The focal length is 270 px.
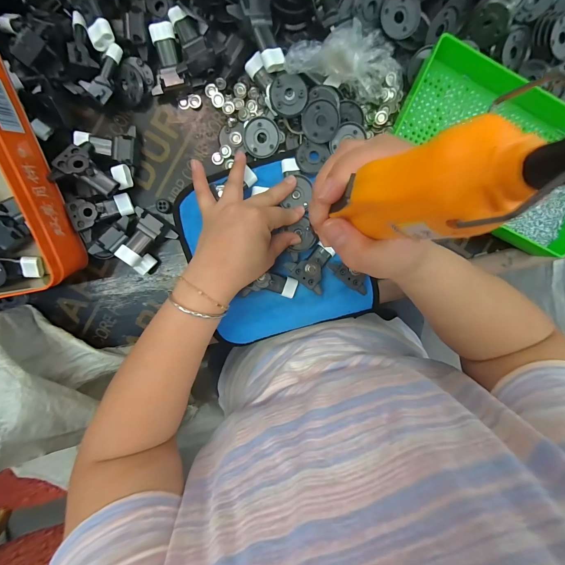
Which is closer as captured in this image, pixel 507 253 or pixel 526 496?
pixel 526 496

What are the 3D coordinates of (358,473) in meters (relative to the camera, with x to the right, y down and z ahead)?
(0.058, 0.146, 0.208)

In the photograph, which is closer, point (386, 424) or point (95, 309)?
point (386, 424)

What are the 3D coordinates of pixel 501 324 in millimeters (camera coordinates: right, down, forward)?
(199, 38, 249)

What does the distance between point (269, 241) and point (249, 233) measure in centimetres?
2.6

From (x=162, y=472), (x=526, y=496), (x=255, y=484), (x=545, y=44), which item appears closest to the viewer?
(x=526, y=496)

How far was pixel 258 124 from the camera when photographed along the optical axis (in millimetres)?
318

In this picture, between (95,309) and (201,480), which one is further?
(95,309)

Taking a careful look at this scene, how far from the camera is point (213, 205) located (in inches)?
11.18

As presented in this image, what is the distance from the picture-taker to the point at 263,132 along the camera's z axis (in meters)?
0.323

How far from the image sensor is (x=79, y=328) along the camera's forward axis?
0.356 meters

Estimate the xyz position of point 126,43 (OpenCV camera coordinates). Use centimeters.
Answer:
(-17.3, -26.4, 30.7)

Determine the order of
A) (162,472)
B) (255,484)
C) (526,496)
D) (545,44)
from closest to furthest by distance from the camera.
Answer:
(526,496), (255,484), (162,472), (545,44)

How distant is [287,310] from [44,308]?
0.314 meters

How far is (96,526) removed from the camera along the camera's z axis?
0.202 metres

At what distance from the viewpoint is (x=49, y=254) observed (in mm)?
283

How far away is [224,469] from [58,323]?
286 millimetres

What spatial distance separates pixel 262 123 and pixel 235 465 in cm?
35.4

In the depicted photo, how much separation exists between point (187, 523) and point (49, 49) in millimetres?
467

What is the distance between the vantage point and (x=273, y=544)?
17.9 centimetres

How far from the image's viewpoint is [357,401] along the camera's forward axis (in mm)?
253

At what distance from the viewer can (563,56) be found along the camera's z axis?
313 millimetres

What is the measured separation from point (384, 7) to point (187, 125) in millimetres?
249
